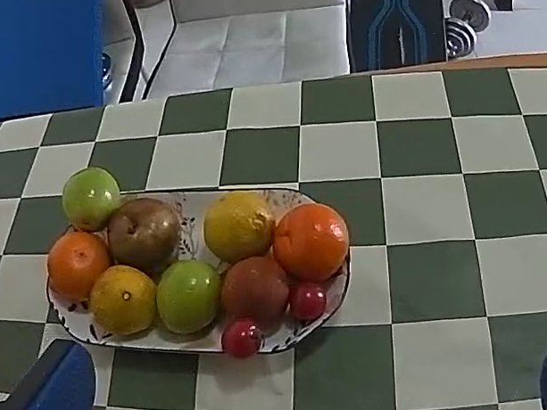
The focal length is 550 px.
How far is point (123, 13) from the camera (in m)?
1.184
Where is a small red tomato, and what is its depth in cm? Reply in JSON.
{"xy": [242, 338], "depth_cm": 39.4}
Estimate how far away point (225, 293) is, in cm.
41.9
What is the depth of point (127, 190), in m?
0.556
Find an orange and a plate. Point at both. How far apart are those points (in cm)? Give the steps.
Orange: at (311, 237), depth ≈ 42.9 cm
Plate: at (187, 205), depth ≈ 51.1 cm
Offset across the image ≈ 12.0 cm
Depth offset = 51.1 − 42.9 = 8.2 cm
Total distance = √(offset across the image² + depth offset²) = √(12.0² + 8.2²) = 14.5 cm
